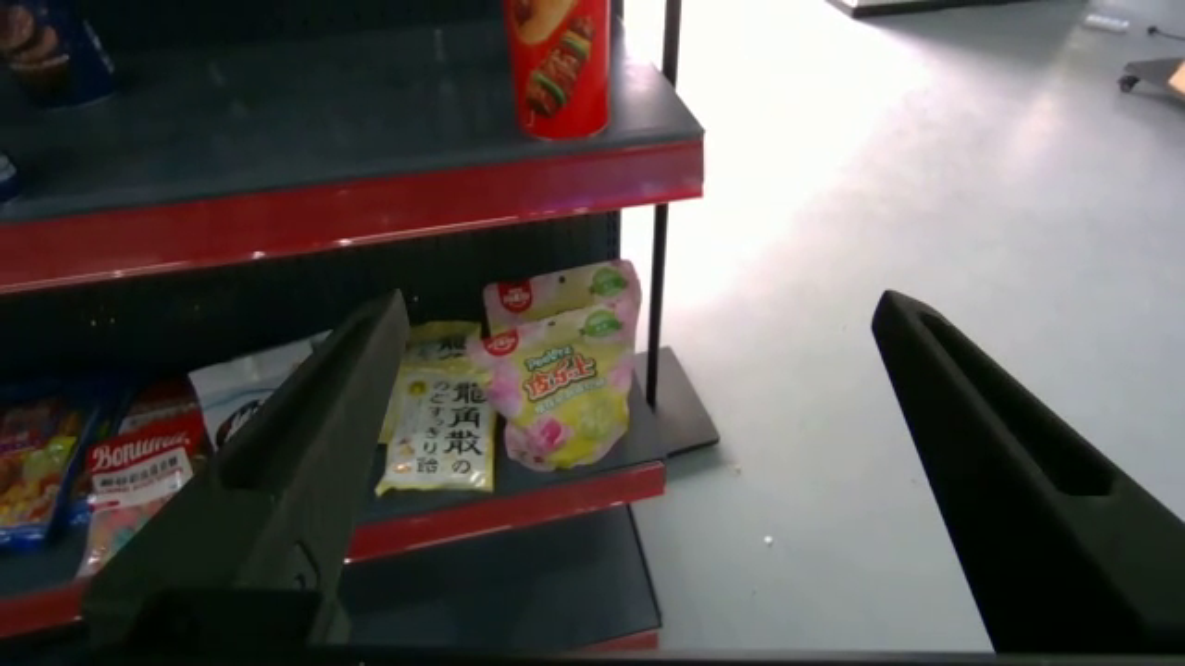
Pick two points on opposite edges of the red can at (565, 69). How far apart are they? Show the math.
Real span ≈ 6.3 cm
Opposite edges: (511, 69), (608, 69)
Apparent span = 608 − 511 = 97 px
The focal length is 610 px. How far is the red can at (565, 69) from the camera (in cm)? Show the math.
Distance from the camera = focal length × real span ÷ apparent span = 610 × 6.3 ÷ 97 = 39.6 cm
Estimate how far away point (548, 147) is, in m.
0.408
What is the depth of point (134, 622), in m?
0.063
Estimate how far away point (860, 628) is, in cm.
110.1
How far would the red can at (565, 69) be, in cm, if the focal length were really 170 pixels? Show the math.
Distance from the camera = focal length × real span ÷ apparent span = 170 × 6.3 ÷ 97 = 11.0 cm
